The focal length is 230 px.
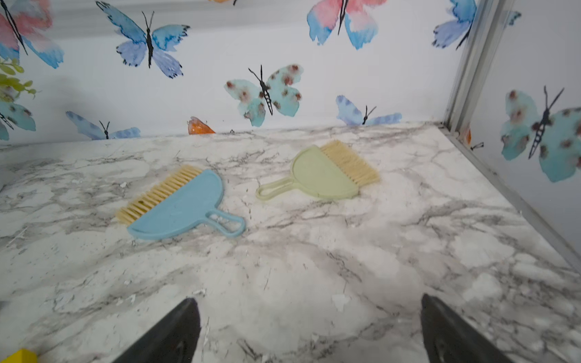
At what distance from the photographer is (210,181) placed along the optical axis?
1.083 ft

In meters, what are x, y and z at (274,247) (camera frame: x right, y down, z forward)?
(-0.016, 0.065, 0.245)

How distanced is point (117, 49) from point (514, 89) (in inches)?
25.76

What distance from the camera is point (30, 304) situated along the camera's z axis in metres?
0.223

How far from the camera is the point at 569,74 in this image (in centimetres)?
25.3

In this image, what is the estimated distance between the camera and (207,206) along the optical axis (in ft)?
0.962

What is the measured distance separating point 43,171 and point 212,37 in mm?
346

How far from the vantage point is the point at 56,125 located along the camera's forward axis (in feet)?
1.669

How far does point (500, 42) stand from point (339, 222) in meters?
0.384

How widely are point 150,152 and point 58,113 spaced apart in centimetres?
24.7

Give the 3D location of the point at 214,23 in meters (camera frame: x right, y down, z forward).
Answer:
(-0.126, -0.247, 0.392)

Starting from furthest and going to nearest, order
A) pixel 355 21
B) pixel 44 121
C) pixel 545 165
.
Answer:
pixel 44 121, pixel 355 21, pixel 545 165

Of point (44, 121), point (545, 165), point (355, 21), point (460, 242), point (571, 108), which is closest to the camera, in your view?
point (460, 242)

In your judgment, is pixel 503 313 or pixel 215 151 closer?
pixel 503 313

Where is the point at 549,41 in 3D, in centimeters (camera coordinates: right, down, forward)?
(33.4, -16.8, 27.5)

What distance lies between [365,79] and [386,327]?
1.261 ft

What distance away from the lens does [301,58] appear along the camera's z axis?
0.413 m

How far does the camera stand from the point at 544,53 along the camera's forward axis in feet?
0.922

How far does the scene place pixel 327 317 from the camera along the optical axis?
18.7 centimetres

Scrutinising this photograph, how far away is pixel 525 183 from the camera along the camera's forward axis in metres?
0.313

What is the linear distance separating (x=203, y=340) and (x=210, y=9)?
0.430 metres

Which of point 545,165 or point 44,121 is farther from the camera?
point 44,121
